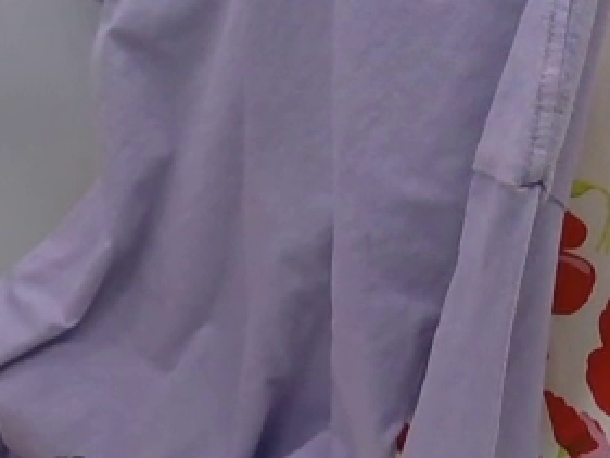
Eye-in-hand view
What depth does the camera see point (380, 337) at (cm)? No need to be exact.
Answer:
36
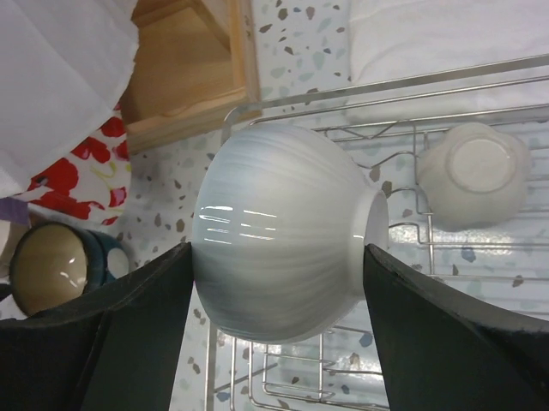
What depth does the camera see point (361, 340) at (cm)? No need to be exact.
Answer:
36
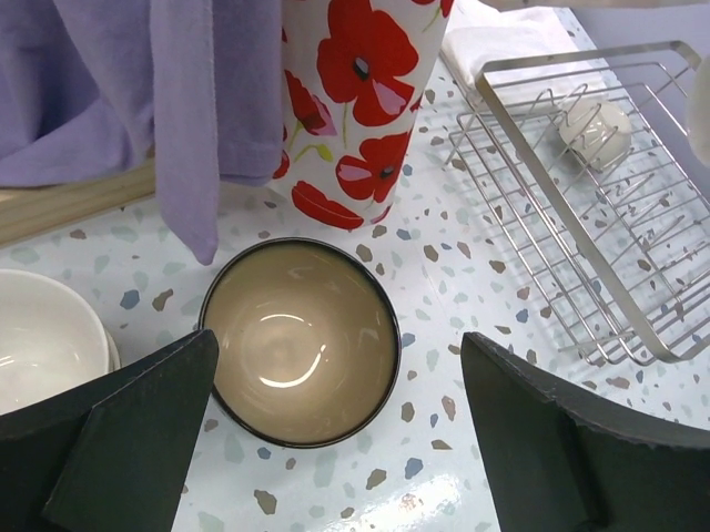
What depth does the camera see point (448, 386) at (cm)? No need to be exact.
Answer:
38
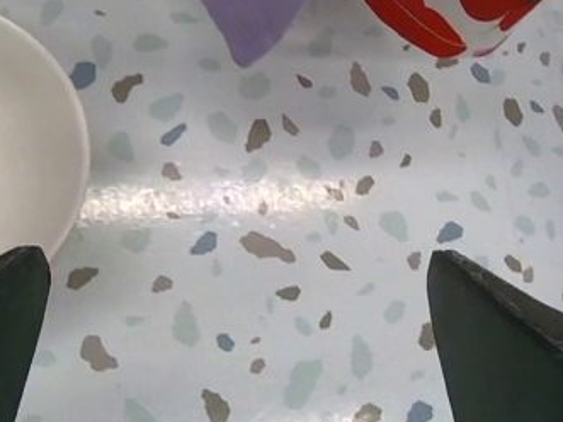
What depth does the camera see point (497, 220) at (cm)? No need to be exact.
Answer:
41
